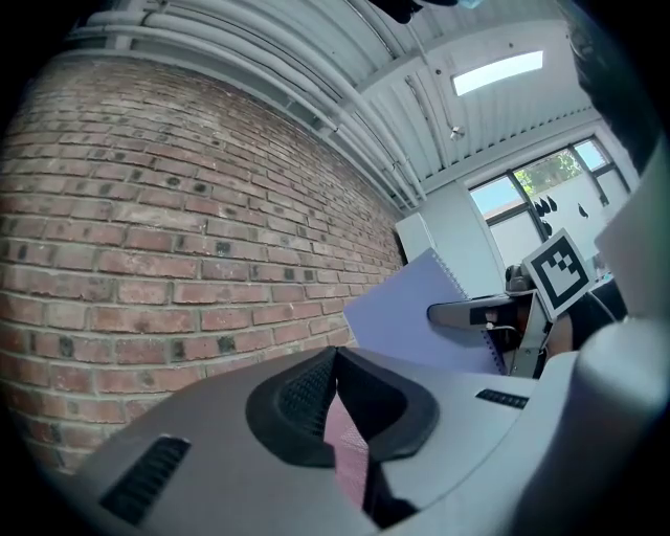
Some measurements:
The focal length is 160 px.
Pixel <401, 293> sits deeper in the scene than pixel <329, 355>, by 12 centimetres.
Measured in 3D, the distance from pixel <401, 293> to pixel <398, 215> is 235 centimetres.
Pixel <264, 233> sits 47 centimetres from the camera.
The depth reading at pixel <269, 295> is 42 centimetres.
